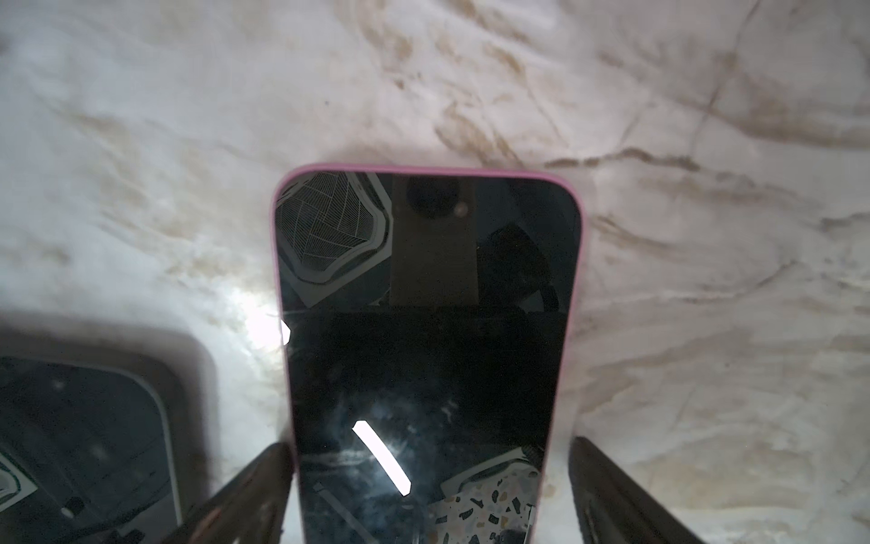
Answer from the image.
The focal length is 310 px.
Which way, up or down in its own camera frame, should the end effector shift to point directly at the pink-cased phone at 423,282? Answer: up
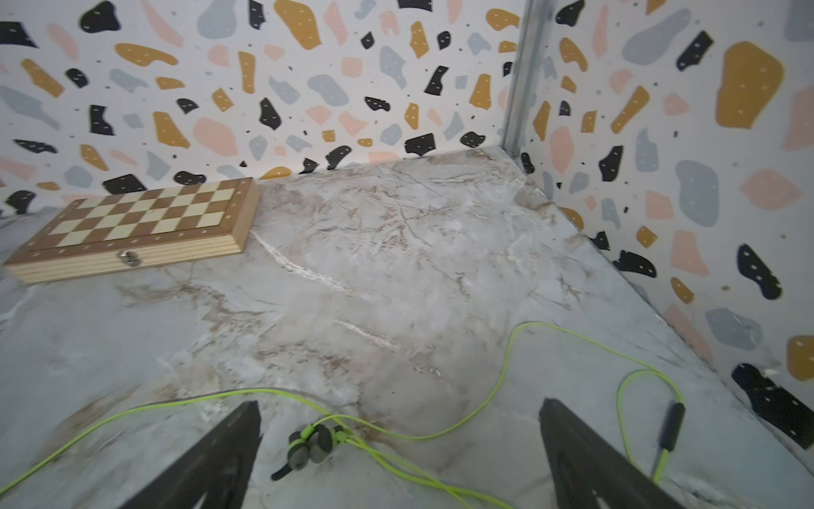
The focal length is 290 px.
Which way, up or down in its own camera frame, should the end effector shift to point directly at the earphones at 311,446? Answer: down
